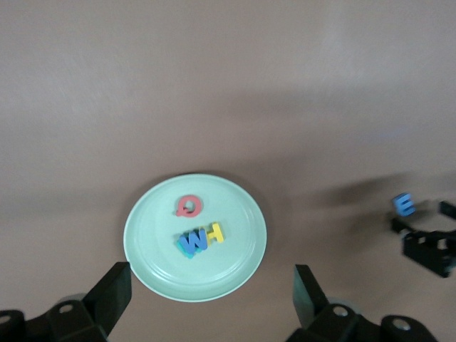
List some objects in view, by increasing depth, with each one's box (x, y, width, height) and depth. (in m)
1. blue letter W: [178, 228, 29, 29], 0.395 m
2. mint green plate: [124, 174, 142, 128], 0.399 m

